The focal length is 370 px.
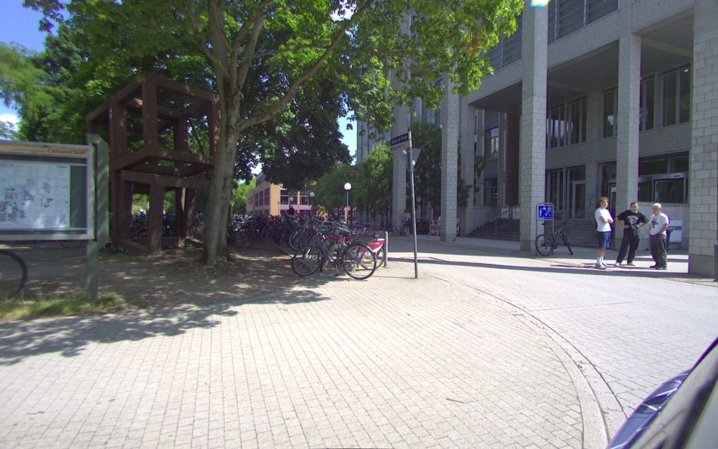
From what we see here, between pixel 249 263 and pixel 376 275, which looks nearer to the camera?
pixel 376 275

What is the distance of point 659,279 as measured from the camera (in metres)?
8.44

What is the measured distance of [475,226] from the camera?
26.1 m

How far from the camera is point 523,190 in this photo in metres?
14.2

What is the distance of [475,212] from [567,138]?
24.5 ft

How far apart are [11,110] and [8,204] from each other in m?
21.0

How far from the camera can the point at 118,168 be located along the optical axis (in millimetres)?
10962

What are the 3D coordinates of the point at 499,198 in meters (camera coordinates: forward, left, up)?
(30.45, -11.92, 1.71)

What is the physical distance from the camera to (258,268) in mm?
8041

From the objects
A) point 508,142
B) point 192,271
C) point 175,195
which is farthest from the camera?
point 508,142

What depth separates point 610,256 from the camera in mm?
12102

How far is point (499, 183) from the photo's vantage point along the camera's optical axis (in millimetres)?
30441

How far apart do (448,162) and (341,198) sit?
2661 cm

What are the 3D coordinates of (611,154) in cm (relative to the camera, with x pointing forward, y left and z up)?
(2183, -1511, 370)

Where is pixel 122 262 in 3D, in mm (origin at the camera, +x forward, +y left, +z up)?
(9015, 5617, -978)

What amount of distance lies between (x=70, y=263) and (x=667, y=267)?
15.2 meters

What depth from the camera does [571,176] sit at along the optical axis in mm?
29474

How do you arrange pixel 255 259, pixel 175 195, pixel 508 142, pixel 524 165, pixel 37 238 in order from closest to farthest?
pixel 37 238 < pixel 255 259 < pixel 175 195 < pixel 524 165 < pixel 508 142

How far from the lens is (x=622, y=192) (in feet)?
52.4

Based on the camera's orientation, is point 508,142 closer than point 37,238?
No

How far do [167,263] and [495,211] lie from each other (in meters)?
23.3

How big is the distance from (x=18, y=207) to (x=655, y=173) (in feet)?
87.5

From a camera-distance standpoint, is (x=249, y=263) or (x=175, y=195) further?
(x=175, y=195)
